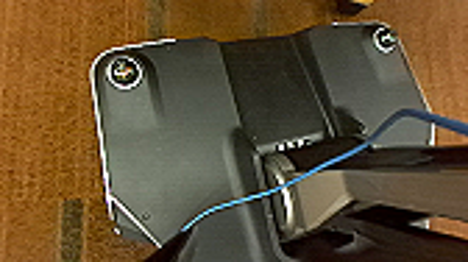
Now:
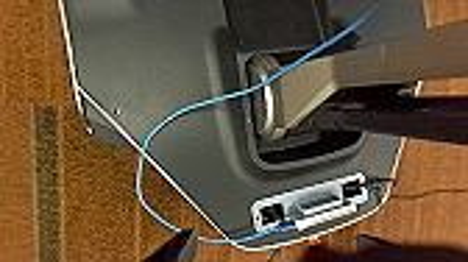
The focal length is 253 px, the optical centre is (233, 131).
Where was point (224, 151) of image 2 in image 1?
[247, 248]
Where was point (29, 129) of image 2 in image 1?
[56, 224]
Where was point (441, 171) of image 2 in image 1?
out of view
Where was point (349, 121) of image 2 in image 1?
[368, 231]
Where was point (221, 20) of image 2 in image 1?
[235, 121]
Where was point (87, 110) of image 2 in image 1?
[118, 216]
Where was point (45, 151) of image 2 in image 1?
[70, 246]
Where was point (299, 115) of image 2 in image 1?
[318, 219]
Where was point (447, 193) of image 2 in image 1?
out of view
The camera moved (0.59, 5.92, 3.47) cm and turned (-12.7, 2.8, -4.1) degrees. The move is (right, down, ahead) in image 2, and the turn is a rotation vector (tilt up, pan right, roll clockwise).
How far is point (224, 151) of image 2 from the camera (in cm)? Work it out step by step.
Match in image 1: (247, 248)
Lens distortion: small
With the camera's turn undone = (247, 248) rotated by (12.7, -2.8, 4.1) degrees = (228, 186)
Parallax in y = 186 - 151 = 35 px
Pixels from centre = 186 - 131 = 55 px
Depth = (focal length * move down - pixels from centre * move ahead) / parallax = (253 * 5.92 - 55 * 3.47) / 35 = (1497.76 - 190.85) / 35 = 1306.91 / 35 = 37.3 cm
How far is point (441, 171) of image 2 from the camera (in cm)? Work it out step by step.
Match in image 1: out of view, so can't triangulate
Depth by eye ~ 99.1 cm
